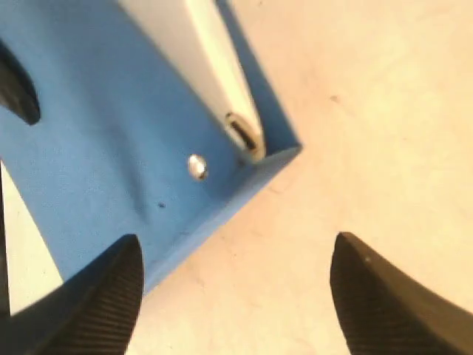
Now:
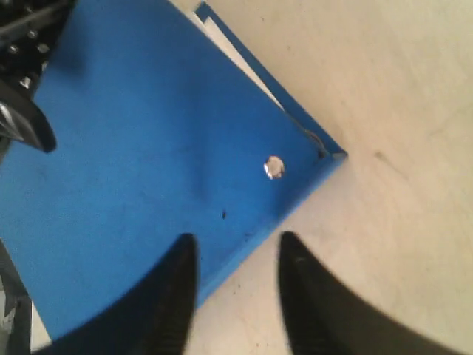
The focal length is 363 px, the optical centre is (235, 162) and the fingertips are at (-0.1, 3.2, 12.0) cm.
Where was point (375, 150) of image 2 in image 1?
[332, 94]
